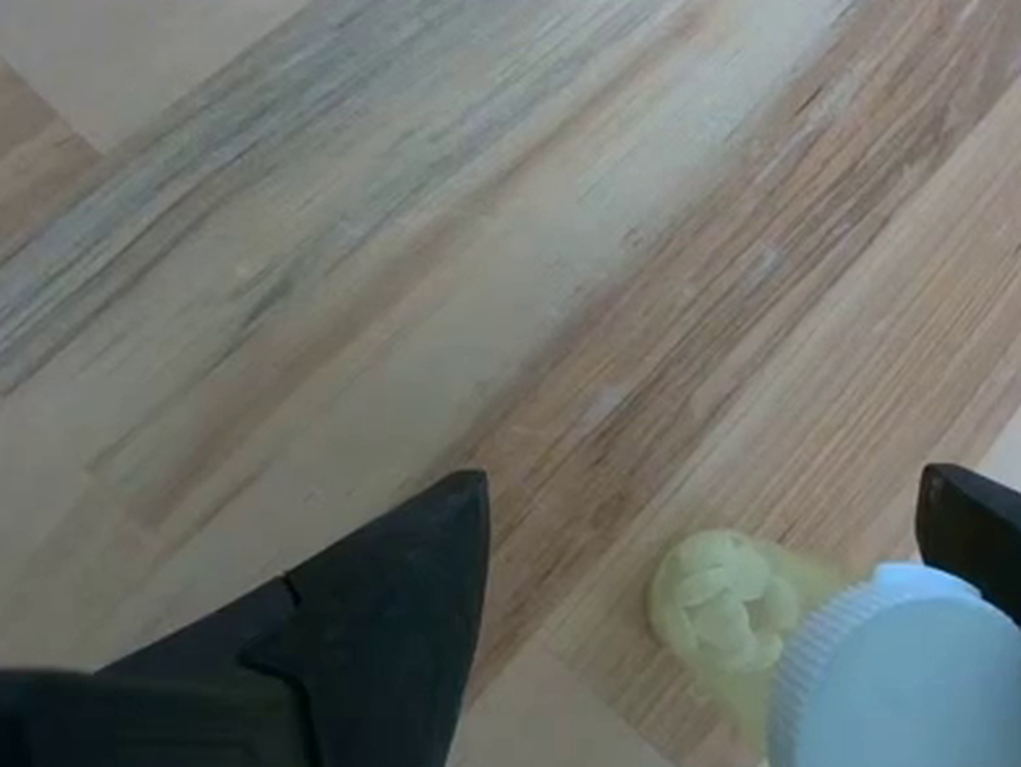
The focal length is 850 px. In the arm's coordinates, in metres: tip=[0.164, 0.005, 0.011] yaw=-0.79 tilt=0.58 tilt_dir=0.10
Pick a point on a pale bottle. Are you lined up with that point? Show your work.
Pale bottle: pixel (920, 697)
Where the gripper would land: (634, 495)
Gap right in the picture ≈ -0.001 m
Gap up in the picture ≈ -0.013 m
Picture right, in the arm's axes = (cos(yaw), sin(yaw)) = (cos(-0.79), sin(-0.79)) = (0.704, -0.710)
Picture up, in the arm's axes = (-sin(yaw), cos(yaw)) = (0.710, 0.704)
Move = gap right × picture right + gap up × picture up = -0.001 × (0.704, -0.710) + (-0.013) × (0.710, 0.704) = (-0.010, -0.008) m
Goal = tip + move = (0.164, 0.005) + (-0.010, -0.008) = (0.154, -0.003) m
Distance to move = √((-0.010)² + (-0.008)²) = 0.013 m
Lined up (within 0.02 m)? 0.013 < 0.02, so yes
